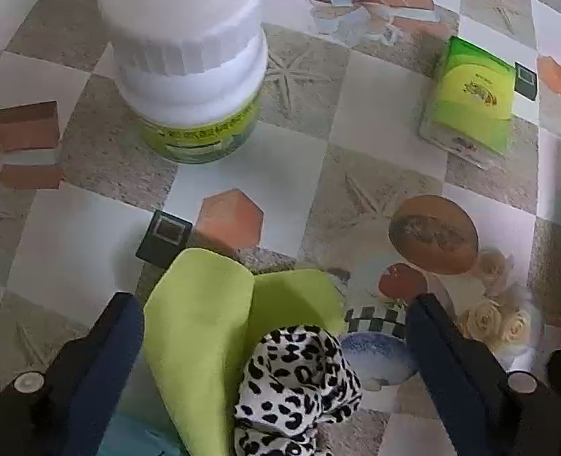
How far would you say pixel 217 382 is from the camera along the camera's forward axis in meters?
0.140

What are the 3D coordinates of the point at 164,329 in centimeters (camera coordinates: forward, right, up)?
(14.1, -4.1, -3.7)

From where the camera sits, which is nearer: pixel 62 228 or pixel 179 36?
pixel 179 36

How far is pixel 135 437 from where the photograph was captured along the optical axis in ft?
0.450

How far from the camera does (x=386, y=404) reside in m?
0.191

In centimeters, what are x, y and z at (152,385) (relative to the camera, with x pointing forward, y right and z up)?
(18.0, -5.9, -7.5)

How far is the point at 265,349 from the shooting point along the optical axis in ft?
0.524

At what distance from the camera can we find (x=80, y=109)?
199 millimetres

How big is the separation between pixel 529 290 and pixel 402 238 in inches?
3.52

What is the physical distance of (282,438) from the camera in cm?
13.4

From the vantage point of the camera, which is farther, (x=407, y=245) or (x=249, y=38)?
(x=407, y=245)

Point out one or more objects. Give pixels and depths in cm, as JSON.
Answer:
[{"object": "leopard-print scrunchie", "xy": [293, 429], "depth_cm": 13.7}, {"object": "lime-green cloth", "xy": [198, 327], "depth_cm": 14.4}, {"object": "white-capped bottle", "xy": [188, 43], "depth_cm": 10.2}]

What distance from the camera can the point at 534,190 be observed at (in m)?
0.222

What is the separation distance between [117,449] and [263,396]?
0.055 m

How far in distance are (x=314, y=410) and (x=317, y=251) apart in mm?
81

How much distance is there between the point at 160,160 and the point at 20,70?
110 mm

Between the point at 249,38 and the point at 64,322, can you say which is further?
the point at 64,322

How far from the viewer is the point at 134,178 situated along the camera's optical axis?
7.74 inches
